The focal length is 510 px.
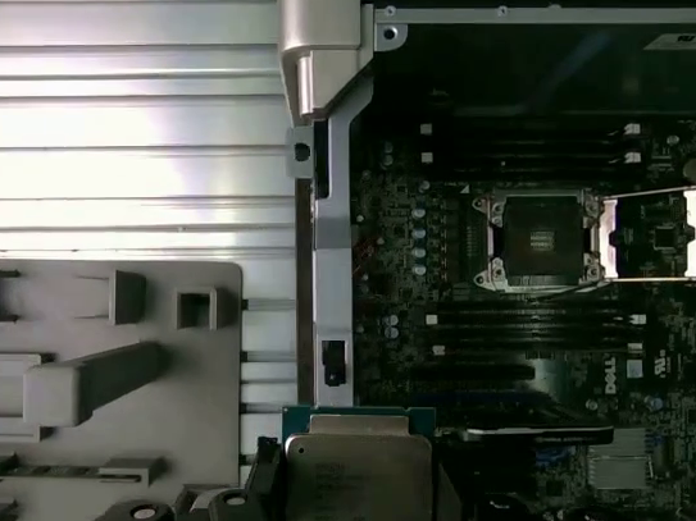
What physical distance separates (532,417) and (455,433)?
0.051 meters

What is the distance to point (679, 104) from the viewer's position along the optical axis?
14.46 inches

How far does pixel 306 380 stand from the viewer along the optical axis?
367 millimetres

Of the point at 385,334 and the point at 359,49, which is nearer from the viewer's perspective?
the point at 359,49

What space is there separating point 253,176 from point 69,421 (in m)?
0.221

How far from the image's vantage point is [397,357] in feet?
1.210

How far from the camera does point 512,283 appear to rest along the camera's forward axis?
14.76 inches

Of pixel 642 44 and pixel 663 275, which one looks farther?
pixel 663 275

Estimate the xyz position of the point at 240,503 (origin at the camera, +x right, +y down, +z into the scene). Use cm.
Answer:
(-2.3, 5.1, 10.3)

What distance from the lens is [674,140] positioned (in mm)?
387

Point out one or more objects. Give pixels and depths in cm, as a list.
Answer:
- grey fixture plate [94, 396]: 25.8 cm
- cpu [359, 494]: 14.2 cm

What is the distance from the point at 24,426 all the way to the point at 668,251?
493 mm

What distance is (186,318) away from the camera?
35.3cm

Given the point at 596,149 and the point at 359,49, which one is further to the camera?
the point at 596,149

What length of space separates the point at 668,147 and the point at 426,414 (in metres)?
0.343

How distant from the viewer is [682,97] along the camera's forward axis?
35.5 centimetres

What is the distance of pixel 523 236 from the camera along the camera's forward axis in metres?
0.377

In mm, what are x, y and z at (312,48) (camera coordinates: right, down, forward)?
(-16, -94, 229)
